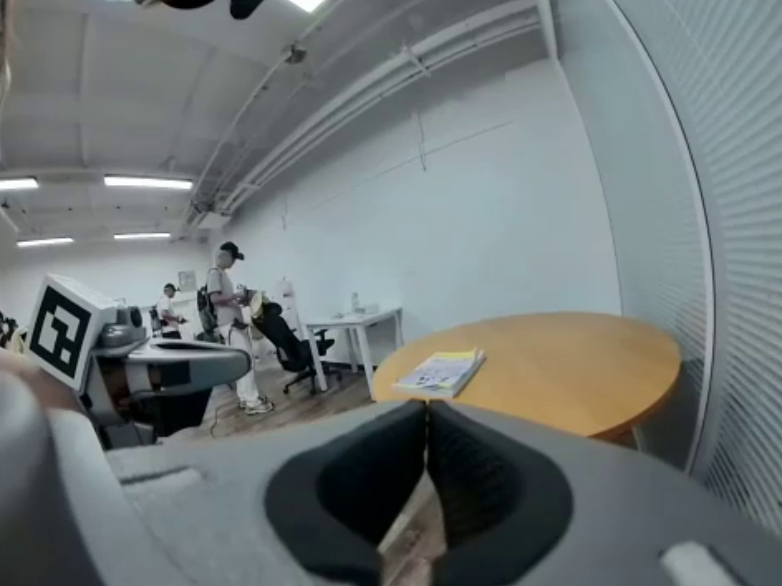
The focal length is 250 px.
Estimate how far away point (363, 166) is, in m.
2.673
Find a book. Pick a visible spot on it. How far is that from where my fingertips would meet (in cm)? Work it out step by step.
Where the fingertips would meet: pixel (412, 395), depth ≈ 10.7 cm
Book: pixel (444, 373), depth ≈ 67.8 cm
Forward = object depth - fingertip depth = 67.8 - 10.7 = 57.1 cm
Right of the fingertips ≈ 5.4 cm
Down from the fingertips ≈ 21.7 cm
Distance = √(forward² + right² + down²) = √(57.1² + 5.4² + 21.7²) = 61.3 cm
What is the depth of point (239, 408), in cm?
217.5
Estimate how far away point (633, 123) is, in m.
0.656
